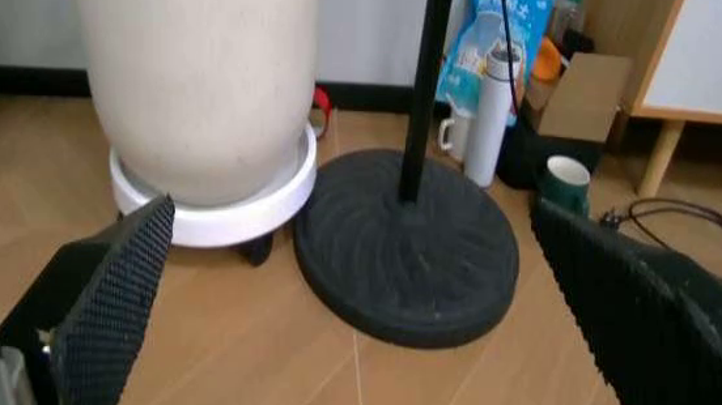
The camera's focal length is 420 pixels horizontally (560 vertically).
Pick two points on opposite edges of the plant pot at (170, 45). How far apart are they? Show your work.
Real size ≈ 34.8 cm
Edges: (85, 45), (315, 45)
Size in the image = 315 - 85 = 230 px
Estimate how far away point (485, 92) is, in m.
0.89
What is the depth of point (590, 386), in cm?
64.1
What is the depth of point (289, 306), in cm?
71.8
